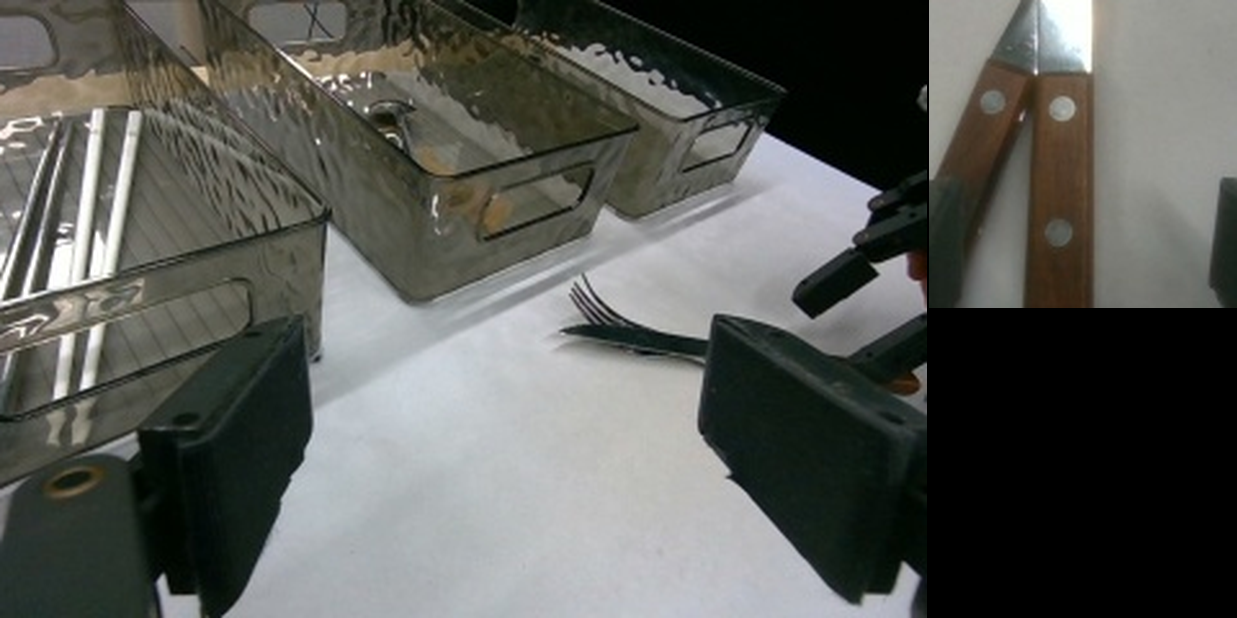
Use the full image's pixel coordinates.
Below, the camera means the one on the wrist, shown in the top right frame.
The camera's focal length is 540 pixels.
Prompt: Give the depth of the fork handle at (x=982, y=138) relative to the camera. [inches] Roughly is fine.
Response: It's about 5 inches away.

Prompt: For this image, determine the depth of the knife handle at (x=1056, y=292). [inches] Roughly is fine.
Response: About 4 inches from the camera.

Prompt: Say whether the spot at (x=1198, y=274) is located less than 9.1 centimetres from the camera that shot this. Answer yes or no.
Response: no

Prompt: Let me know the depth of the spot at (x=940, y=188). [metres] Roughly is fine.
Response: 0.09 metres from the camera.

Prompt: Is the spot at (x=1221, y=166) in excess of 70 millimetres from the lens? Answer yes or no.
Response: yes

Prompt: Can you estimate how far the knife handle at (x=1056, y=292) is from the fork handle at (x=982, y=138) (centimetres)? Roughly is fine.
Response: Roughly 4 centimetres.

